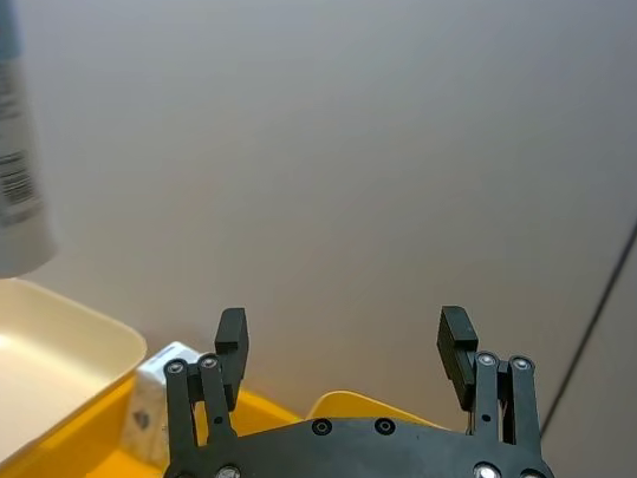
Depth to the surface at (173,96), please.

17.5 in.

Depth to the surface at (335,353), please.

17.9 in.

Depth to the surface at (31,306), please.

21.9 in.

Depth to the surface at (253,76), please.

16.3 in.

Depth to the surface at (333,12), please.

14.9 in.

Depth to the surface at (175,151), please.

18.0 in.

